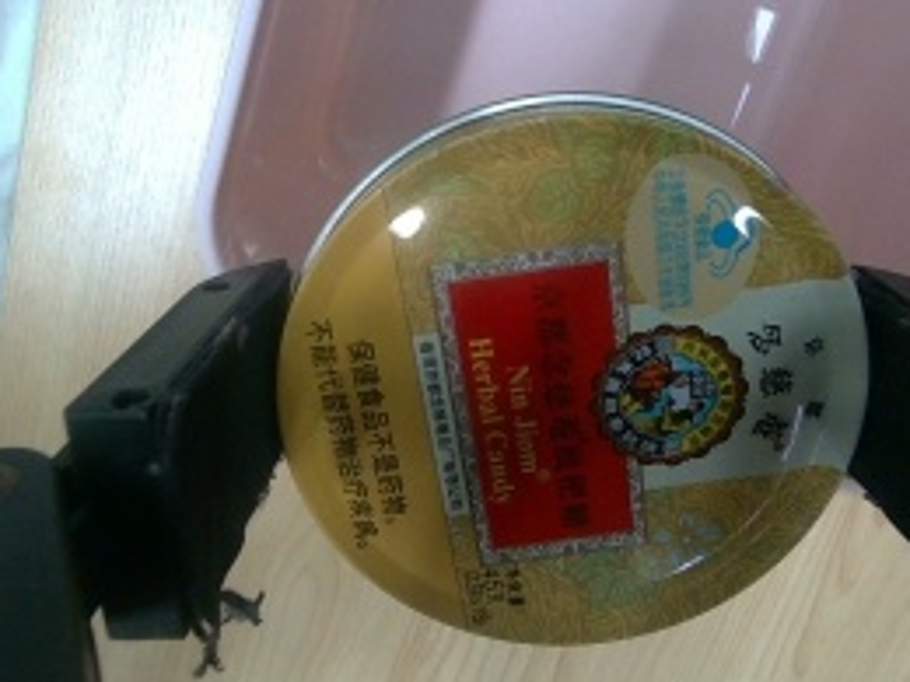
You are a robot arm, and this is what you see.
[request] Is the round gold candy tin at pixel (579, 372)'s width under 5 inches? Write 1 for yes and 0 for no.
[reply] 1
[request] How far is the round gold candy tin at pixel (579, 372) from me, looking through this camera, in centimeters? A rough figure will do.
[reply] ~8 centimeters
